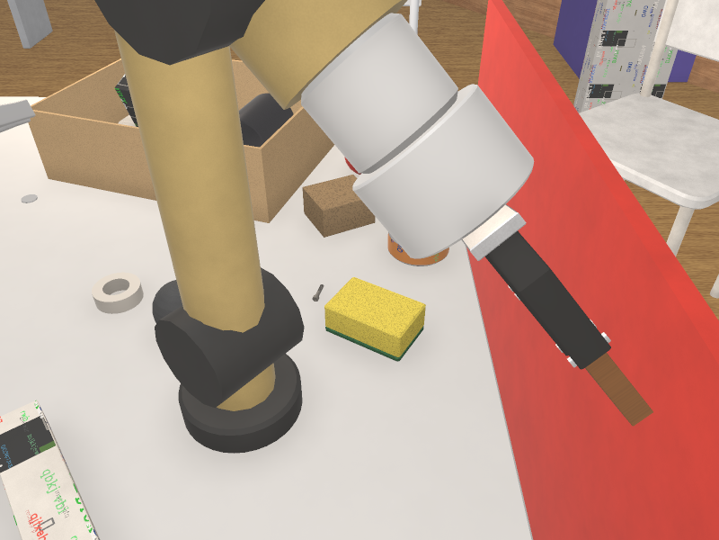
The box at (335, 206) lies at roughly 84.2 cm from the camera.
Looking through the camera, the spot at pixel (121, 142) is about 89.5 cm away.
Between the spot at pixel (392, 258) and the sponge at (375, 318), the object deeper in the scene is the spot at pixel (392, 258).
The spot at pixel (289, 157) lies at roughly 91.5 cm from the camera.
A straight line from the box at (335, 206) to the sponge at (375, 318) would be 22.7 cm long.
Relative to the camera, the spot at pixel (633, 397) sits at a depth of 26.1 cm.
The spot at pixel (709, 198) lies at roughly 125.8 cm from the camera.
